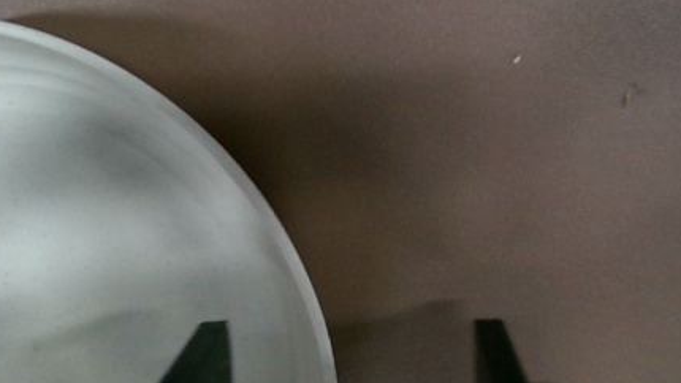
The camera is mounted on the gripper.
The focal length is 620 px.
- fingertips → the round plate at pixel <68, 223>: 9.0 centimeters
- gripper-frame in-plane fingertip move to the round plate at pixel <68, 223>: left by 8.3 centimeters; up by 2.8 centimeters
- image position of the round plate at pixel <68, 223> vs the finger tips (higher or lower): higher
